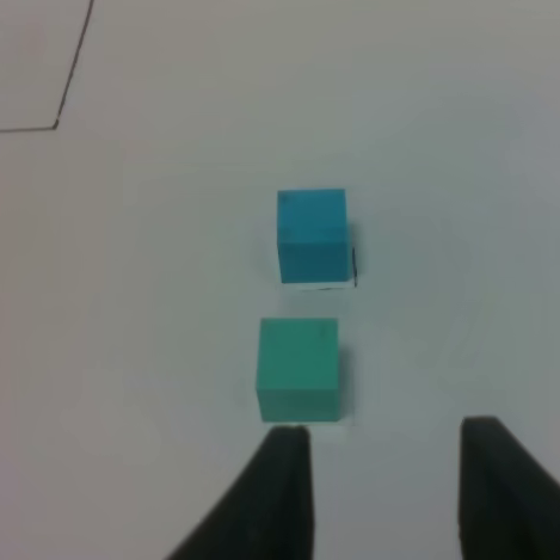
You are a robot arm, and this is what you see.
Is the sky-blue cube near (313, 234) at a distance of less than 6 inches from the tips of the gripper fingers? no
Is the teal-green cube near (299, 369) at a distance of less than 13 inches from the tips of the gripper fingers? yes
